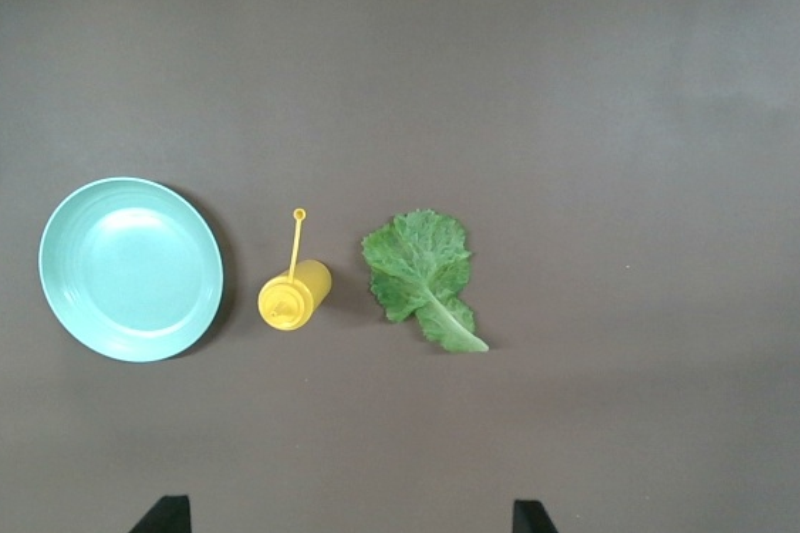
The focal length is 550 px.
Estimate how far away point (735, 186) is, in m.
0.589
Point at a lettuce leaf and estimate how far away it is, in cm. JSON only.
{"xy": [421, 276], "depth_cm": 59.0}
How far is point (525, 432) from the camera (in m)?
0.645
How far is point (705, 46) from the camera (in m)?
0.562
